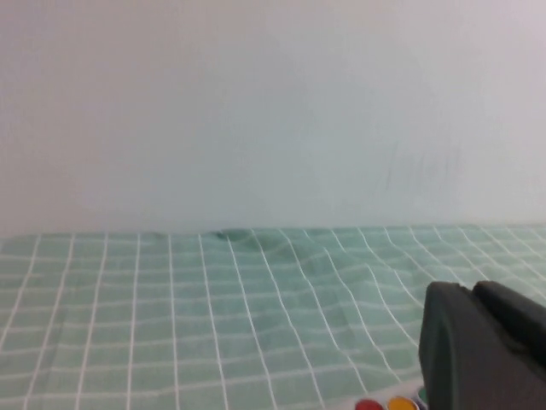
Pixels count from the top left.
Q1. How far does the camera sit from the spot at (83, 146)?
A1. 0.738 meters.

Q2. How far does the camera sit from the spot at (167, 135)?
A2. 0.752 meters.

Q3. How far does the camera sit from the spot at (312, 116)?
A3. 0.777 meters.

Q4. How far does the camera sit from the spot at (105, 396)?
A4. 0.518 meters.

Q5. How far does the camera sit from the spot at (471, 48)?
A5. 0.771 meters.

